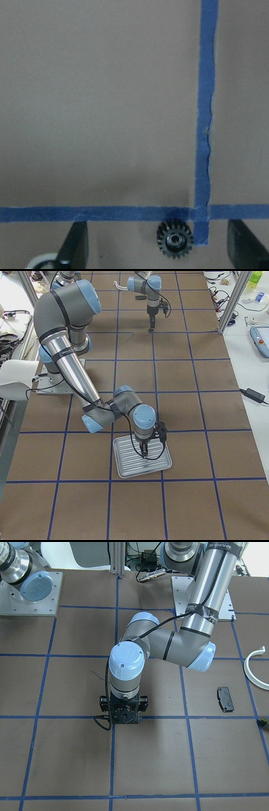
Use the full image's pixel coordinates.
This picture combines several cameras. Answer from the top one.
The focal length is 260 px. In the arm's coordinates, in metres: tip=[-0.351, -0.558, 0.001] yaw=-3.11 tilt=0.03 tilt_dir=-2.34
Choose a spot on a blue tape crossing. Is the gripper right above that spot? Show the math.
Blue tape crossing: at (202, 211)
Spot straight below the gripper: (155, 224)
Offset right in the image ≈ 0.030 m
Offset up in the image ≈ 0.007 m
Image right, in the arm's axes = (cos(yaw), sin(yaw)) = (cos(-3.11), sin(-3.11)) = (-1.000, -0.032)
Image up, in the arm's axes = (-sin(yaw), cos(yaw)) = (0.032, -1.000)
Move = offset right * image right + offset up * image up = 0.030 * (-1.000, -0.032) + 0.007 * (0.032, -1.000) = (-0.030, -0.008) m
Target = tip + move = (-0.351, -0.558) + (-0.030, -0.008) = (-0.381, -0.566) m
Length of the move = sqrt((-0.030)^2 + (-0.008)^2) = 0.031 m
Lined up (within 0.02 m)? 0.031 >= 0.02, so no
